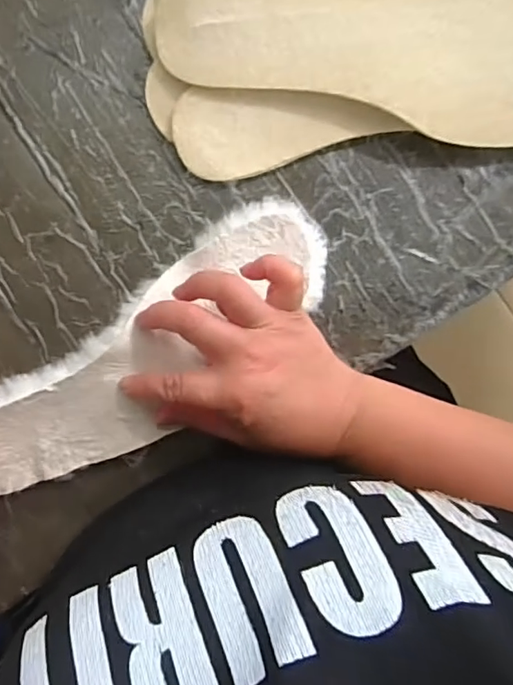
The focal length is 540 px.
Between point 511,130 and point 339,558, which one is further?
point 511,130

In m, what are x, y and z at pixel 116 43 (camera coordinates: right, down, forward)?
(-0.096, -0.200, 0.349)

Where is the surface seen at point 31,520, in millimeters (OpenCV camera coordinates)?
(-164, 129, 368)

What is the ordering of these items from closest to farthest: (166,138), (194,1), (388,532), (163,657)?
(163,657) → (388,532) → (194,1) → (166,138)

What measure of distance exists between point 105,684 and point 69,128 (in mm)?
324

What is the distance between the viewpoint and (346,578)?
227mm

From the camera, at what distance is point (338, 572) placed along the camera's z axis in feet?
0.751

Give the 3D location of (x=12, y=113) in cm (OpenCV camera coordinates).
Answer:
(-16.9, -15.7, 34.6)

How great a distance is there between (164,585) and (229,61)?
30.0 cm

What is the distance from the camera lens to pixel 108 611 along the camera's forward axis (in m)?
0.236

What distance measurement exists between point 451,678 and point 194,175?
29.5cm

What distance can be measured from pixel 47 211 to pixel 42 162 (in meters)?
0.033

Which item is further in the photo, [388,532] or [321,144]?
[321,144]

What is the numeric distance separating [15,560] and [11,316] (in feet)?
0.586

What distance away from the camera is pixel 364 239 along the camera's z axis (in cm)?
37.5

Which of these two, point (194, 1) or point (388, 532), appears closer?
point (388, 532)

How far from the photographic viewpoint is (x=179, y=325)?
30.1 cm

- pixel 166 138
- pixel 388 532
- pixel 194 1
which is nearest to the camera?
pixel 388 532

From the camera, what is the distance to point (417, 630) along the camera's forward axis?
21.1 centimetres

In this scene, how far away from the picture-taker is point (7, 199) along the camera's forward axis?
351mm

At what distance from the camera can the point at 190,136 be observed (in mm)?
349

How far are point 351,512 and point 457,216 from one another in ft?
0.719

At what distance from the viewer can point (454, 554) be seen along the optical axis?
240 mm
